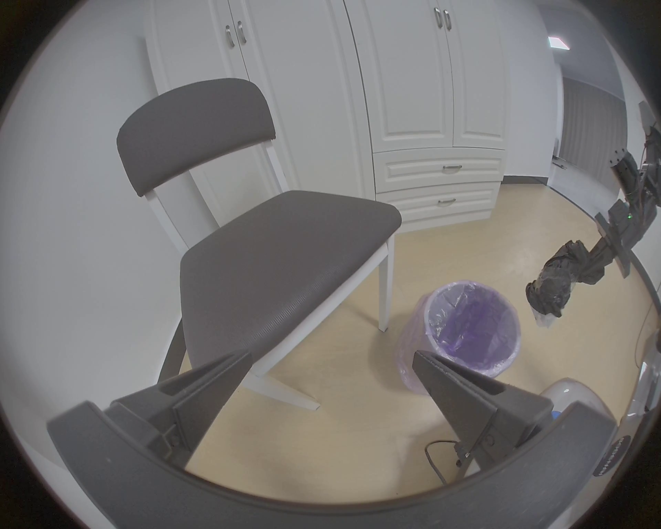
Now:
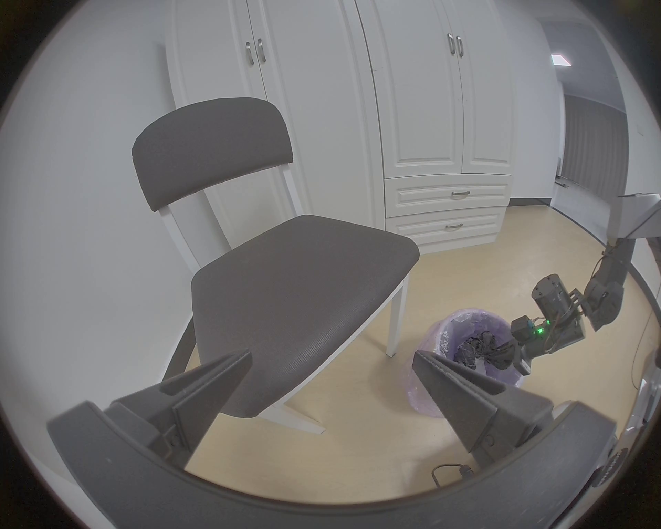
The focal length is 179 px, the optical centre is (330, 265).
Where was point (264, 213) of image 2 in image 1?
[252, 194]
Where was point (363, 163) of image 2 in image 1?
[350, 138]
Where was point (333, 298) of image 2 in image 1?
[309, 263]
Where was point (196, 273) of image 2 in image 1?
[184, 254]
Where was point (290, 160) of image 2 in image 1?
[273, 136]
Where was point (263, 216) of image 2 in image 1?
[252, 197]
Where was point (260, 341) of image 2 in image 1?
[237, 307]
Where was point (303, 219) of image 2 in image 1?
[288, 195]
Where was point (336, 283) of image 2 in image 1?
[314, 249]
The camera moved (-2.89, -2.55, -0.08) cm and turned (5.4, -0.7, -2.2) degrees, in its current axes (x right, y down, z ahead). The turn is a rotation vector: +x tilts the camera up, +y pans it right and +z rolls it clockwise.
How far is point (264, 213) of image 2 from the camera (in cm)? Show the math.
In image 1: (252, 194)
Lens distortion: too large to triangulate
Estimated depth ≈ 76.5 cm
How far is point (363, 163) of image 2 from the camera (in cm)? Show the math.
In image 1: (350, 138)
Lens distortion: too large to triangulate
Estimated depth ≈ 65.9 cm
